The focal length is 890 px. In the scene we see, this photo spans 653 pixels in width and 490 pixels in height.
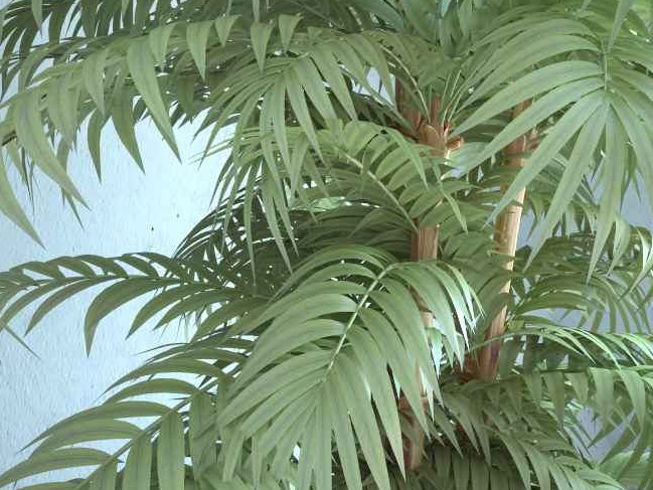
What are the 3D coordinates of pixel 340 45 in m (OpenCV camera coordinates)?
(0.01, -0.14, 0.63)

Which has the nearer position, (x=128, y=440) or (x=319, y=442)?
(x=319, y=442)

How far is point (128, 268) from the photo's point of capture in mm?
1847

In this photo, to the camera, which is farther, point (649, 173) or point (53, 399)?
point (53, 399)

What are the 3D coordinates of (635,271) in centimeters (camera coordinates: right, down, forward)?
(35, 3, 102)

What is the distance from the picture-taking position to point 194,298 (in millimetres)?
760

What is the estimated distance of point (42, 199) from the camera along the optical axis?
174 cm

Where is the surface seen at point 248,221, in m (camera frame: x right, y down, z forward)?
(-0.06, -0.02, 0.71)

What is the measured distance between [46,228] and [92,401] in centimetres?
37

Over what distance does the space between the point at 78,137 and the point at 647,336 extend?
4.73ft

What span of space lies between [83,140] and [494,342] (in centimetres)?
113

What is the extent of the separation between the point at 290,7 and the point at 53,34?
9.1 inches

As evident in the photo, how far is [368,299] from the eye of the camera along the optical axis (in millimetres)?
932

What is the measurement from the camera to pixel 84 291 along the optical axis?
1.80m

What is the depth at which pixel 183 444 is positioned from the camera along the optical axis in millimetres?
619

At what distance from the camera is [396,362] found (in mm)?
631

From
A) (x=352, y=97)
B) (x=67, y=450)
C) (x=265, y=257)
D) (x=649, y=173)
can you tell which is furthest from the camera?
(x=265, y=257)

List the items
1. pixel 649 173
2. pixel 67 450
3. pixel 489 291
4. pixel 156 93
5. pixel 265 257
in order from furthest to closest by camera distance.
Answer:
pixel 265 257, pixel 489 291, pixel 67 450, pixel 156 93, pixel 649 173

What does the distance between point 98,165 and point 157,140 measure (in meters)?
1.23

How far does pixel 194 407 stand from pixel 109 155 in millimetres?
1227

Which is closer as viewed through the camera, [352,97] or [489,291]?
[352,97]

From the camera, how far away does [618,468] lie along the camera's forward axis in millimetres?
1059

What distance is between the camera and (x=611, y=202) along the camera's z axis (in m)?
0.48
